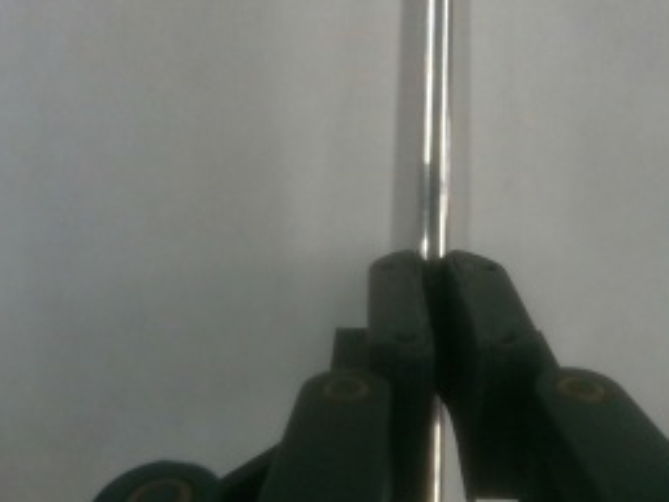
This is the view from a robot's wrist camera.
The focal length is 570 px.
From the camera, how far is point <415, 120>?
[A] 5.3cm
[B] 11.1cm
[B]

What is the distance between the camera and the thin metal rod at <430, 105>?
[A] 11.1cm
[B] 6.6cm
[A]

Please tell me the depth of point <584, 251> as seen from the camera.
[A] 7.9cm
[B] 17.0cm
[C] 5.4cm
[D] 11.6cm
[D]

How far does point <204, 409> lie from the point of view of this shot?
[A] 7.3cm
[B] 11.9cm
[C] 19.4cm
[B]

What is the distance between the camera and point <610, 256>?
[A] 11.6cm
[B] 24.7cm
[C] 2.5cm
[D] 5.4cm
[A]

Give me the range from the camera to point <48, 115>.
[A] 11.0cm
[B] 23.1cm
[A]

Camera-to-point <217, 329> range?
[A] 11.7cm
[B] 6.7cm
[A]

Find the depth of point <162, 279>.
[A] 11.5cm
[B] 20.0cm
[A]

